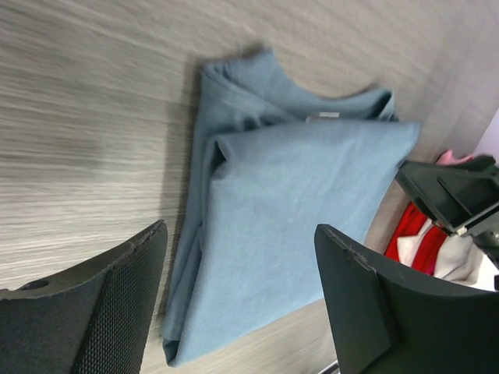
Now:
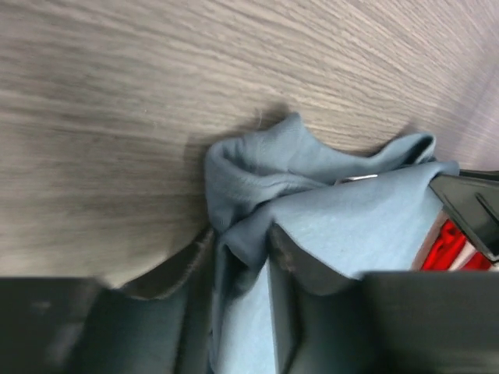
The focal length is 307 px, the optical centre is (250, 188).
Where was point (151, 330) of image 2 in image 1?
on the gripper
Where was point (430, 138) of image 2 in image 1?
[390, 95]
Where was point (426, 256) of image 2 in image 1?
[396, 219]
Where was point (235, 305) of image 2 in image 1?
[218, 198]
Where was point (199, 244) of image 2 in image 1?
on the gripper
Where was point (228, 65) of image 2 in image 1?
[216, 3]
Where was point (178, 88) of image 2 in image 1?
[179, 16]
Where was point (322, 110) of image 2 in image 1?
[291, 53]
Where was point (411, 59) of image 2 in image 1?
[369, 21]
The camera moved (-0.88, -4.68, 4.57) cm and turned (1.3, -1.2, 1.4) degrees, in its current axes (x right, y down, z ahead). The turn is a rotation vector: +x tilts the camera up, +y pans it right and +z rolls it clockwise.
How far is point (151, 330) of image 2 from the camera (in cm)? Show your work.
In image 1: it moves with the camera, so can't triangulate
Depth by eye ≈ 5.2 cm
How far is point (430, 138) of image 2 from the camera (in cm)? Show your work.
In image 1: (390, 95)
Lens distortion: small
Corrected for the turn = (390, 95) rotated by (-1.3, 1.2, -1.4) degrees = (395, 98)
Disparity in y = 98 − 138 = -40 px
Pixels from centre = 98 − 188 = -90 px
Depth = (focal length × move down − pixels from centre × move ahead) / disparity = (307 × (-4.68) − (-90) × 4.57) / (-40) = (-1436.76 − (-411.3)) / (-40) = -1025.46 / (-40) = 25.6 cm
